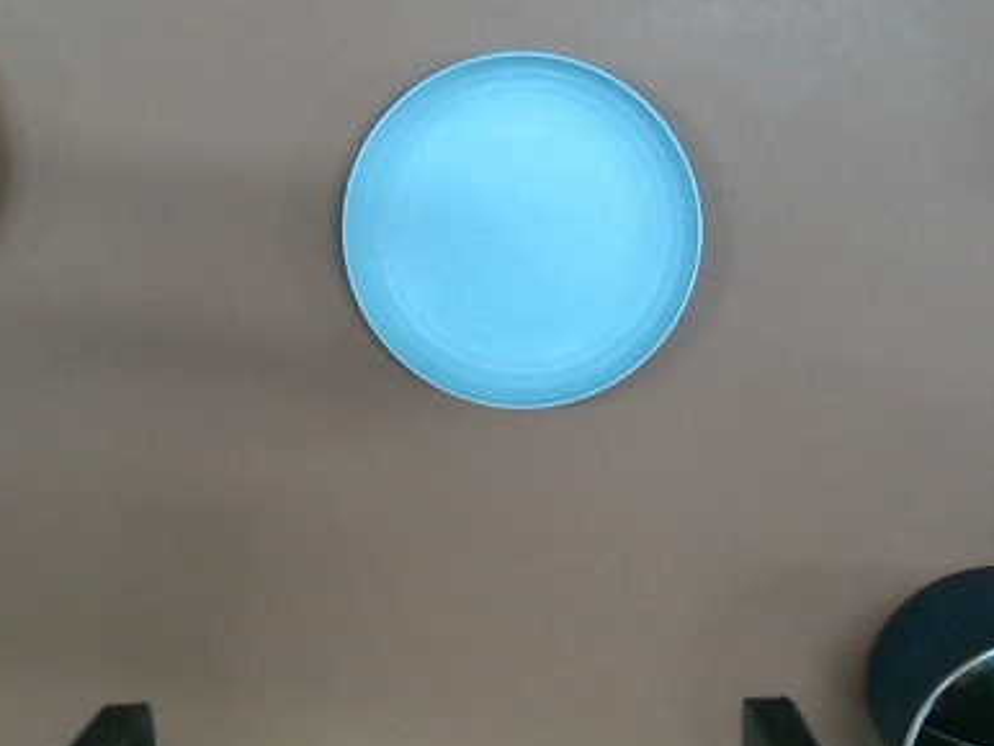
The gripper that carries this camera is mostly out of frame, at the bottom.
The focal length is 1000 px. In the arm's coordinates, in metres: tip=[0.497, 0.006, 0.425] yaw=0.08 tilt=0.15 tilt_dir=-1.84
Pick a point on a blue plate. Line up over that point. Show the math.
Blue plate: at (521, 225)
Going straight down, the gripper lands at: (532, 264)
Gap right in the image ≈ -0.006 m
Gap up in the image ≈ 0.023 m
Image right, in the arm's axes = (cos(yaw), sin(yaw)) = (cos(0.08), sin(0.08)) = (0.997, 0.080)
Image up, in the arm's axes = (-sin(yaw), cos(yaw)) = (-0.080, 0.997)
Move = gap right × image right + gap up × image up = -0.006 × (0.997, 0.080) + 0.023 × (-0.080, 0.997) = (-0.008, 0.022) m
Target = tip + move = (0.497, 0.006) + (-0.008, 0.022) = (0.489, 0.028) m
Distance to move = √((-0.008)² + 0.022²) = 0.023 m
Lined up before moving (within 0.02 m)? 0.023 ≥ 0.02, so no
